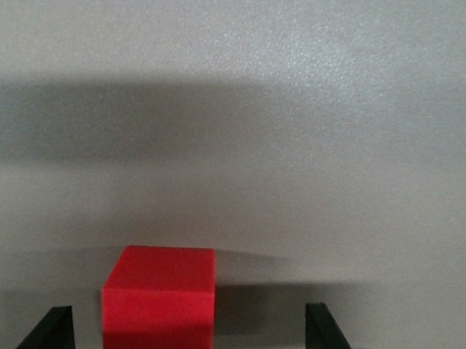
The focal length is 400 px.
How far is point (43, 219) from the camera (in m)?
0.15
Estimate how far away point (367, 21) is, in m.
0.13
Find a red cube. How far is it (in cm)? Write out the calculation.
Position in the image: (160, 315)
Endpoints: (101, 315), (214, 319)
Apparent size = √((214 - 101)² + (319 - 315)²) = 113 px
Real size ≈ 3.5 cm
Distance = focal length × real size / apparent size = 400 × 3.5 / 113 = 12.4 cm
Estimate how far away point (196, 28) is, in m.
0.13
